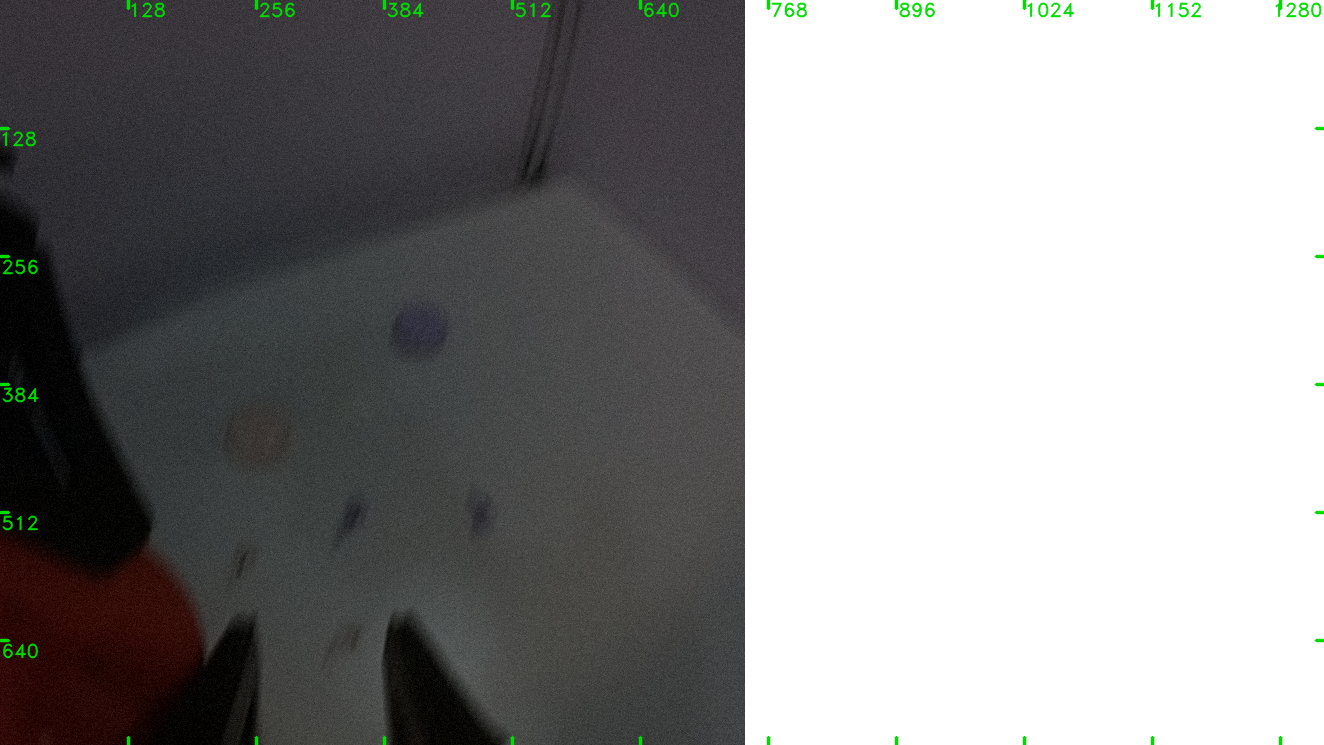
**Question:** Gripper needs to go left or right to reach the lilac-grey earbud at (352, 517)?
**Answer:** right

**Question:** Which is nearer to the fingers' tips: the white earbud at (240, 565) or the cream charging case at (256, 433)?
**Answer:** white earbud

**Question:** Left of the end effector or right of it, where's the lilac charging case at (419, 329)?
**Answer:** right

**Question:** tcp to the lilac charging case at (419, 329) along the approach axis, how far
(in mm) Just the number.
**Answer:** 373

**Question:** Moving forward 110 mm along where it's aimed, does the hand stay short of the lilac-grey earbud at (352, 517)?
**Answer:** yep

